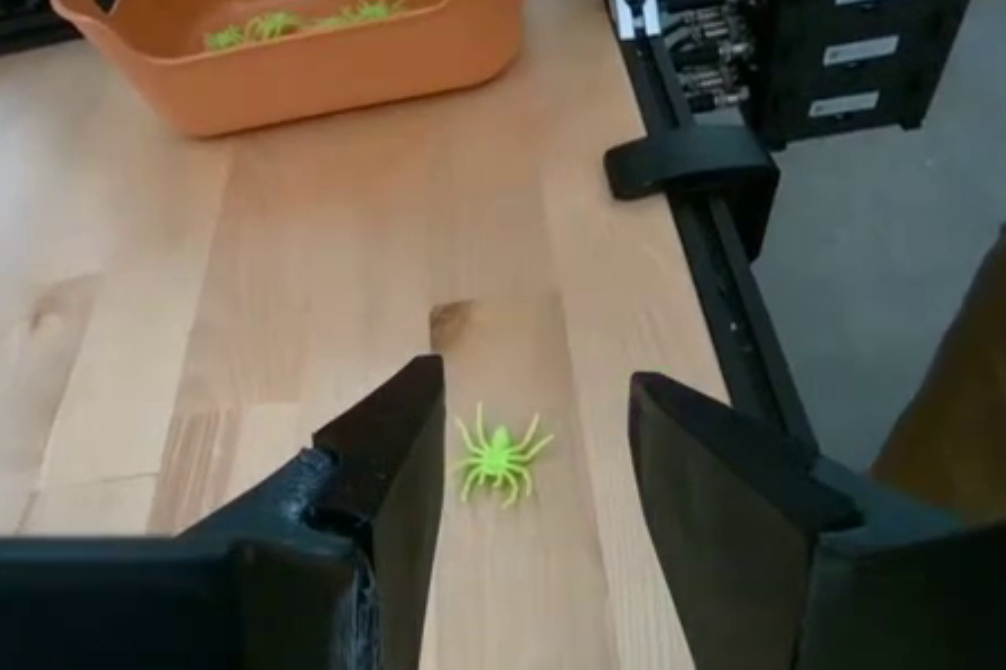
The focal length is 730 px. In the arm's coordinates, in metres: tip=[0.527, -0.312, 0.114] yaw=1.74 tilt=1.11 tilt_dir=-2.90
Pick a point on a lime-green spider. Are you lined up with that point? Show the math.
Lime-green spider: pixel (496, 456)
Going straight down, the gripper lands at: (565, 629)
Error right in the image ≈ -0.017 m
Error up in the image ≈ 0.049 m
Image right, in the arm's axes = (cos(yaw), sin(yaw)) = (cos(1.74), sin(1.74)) = (-0.168, 0.986)
Image up, in the arm's axes = (-sin(yaw), cos(yaw)) = (-0.986, -0.168)
Move = error right × image right + error up × image up = -0.017 × (-0.168, 0.986) + 0.049 × (-0.986, -0.168) = (-0.045, -0.025) m
Goal = tip + move = (0.527, -0.312) + (-0.045, -0.025) = (0.482, -0.337) m
Distance to move = √((-0.045)² + (-0.025)²) = 0.051 m
Lined up (within 0.02 m)? 0.051 ≥ 0.02, so no
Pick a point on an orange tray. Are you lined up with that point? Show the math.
Orange tray: pixel (303, 1)
Going straight down, the gripper lands at: (565, 629)
Error right in the image ≈ -0.117 m
Error up in the image ≈ 0.337 m
Image right, in the arm's axes = (cos(yaw), sin(yaw)) = (cos(1.74), sin(1.74)) = (-0.168, 0.986)
Image up, in the arm's axes = (-sin(yaw), cos(yaw)) = (-0.986, -0.168)
Move = error right × image right + error up × image up = -0.117 × (-0.168, 0.986) + 0.337 × (-0.986, -0.168) = (-0.313, -0.172) m
Goal = tip + move = (0.527, -0.312) + (-0.313, -0.172) = (0.214, -0.484) m
Distance to move = √((-0.313)² + (-0.172)²) = 0.357 m
Lined up (within 0.02 m)? 0.357 ≥ 0.02, so no
